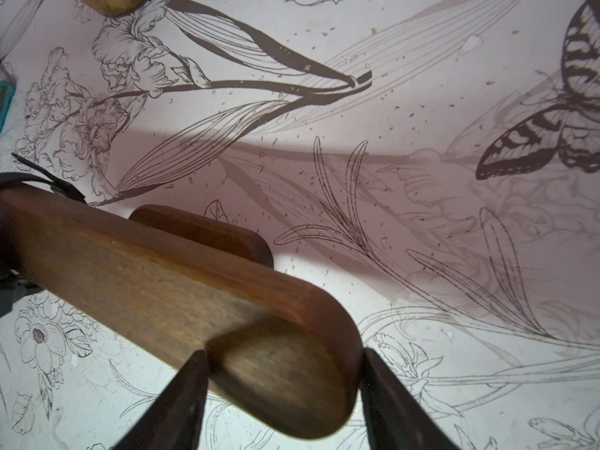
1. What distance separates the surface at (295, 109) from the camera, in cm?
17
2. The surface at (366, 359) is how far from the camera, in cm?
9
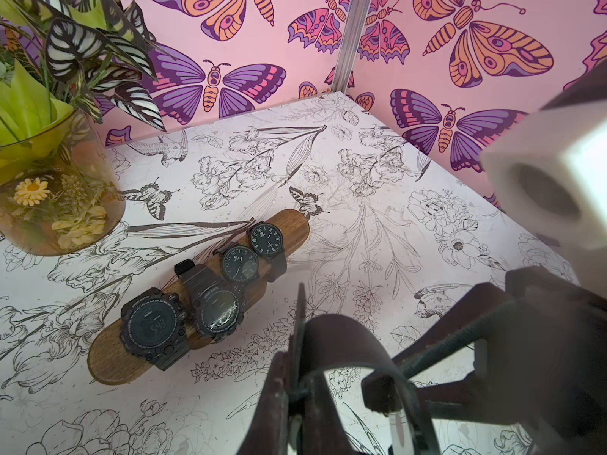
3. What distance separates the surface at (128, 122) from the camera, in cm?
50
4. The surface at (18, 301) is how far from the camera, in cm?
30
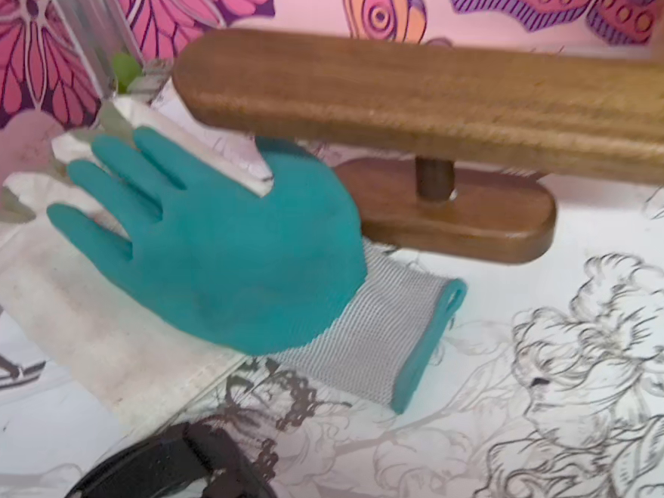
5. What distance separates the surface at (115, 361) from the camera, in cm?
24
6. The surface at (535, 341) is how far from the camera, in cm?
22
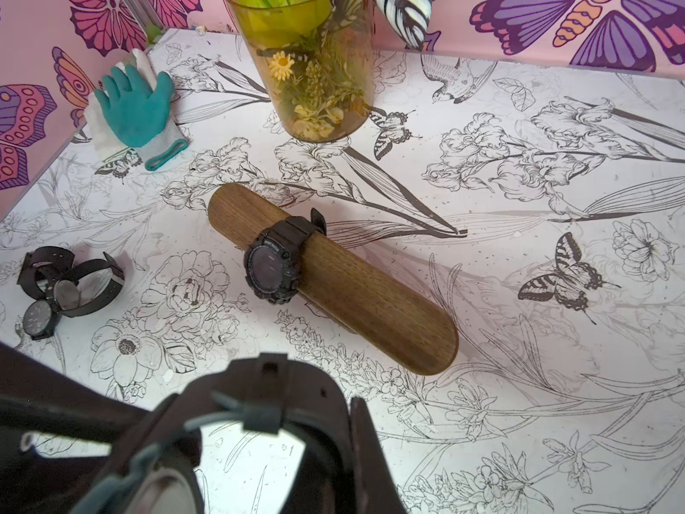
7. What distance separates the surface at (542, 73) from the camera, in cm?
40
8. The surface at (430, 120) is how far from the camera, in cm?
40
